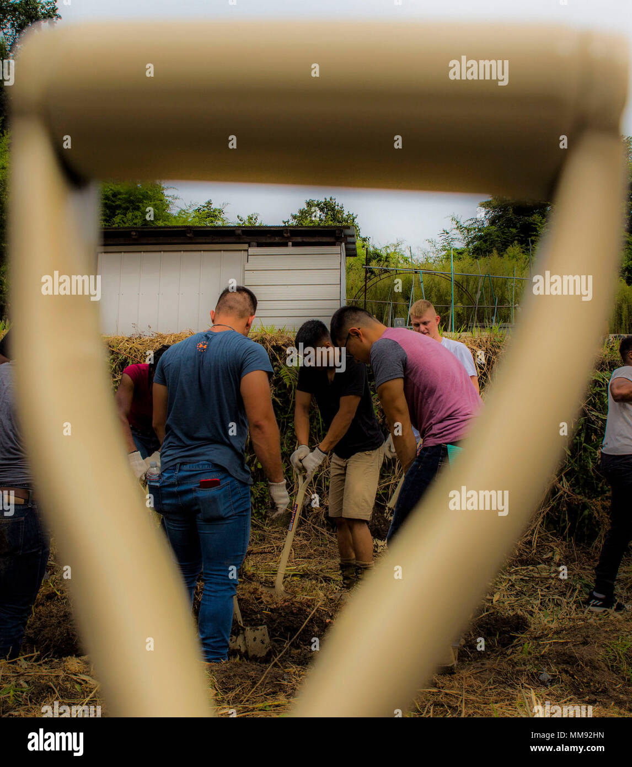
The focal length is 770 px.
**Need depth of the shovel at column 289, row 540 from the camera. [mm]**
About 4088 millimeters from the camera.

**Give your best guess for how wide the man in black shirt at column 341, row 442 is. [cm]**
52 centimeters

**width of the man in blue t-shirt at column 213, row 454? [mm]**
It measures about 472 millimeters.

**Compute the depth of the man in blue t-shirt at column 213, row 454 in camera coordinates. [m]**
It's roughly 3.08 meters from the lens.

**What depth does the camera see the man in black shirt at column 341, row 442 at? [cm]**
The camera is 439 centimeters from the man in black shirt at column 341, row 442.

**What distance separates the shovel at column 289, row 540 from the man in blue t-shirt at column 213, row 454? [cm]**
Straight line: 118 centimeters.

